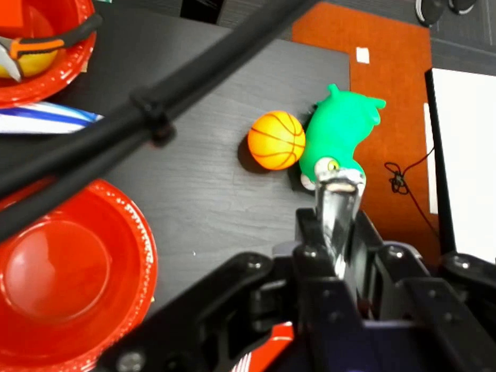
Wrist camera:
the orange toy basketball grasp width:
63 mm
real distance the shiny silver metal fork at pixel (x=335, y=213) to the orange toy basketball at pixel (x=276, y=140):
262 mm
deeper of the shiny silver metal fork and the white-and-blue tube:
the white-and-blue tube
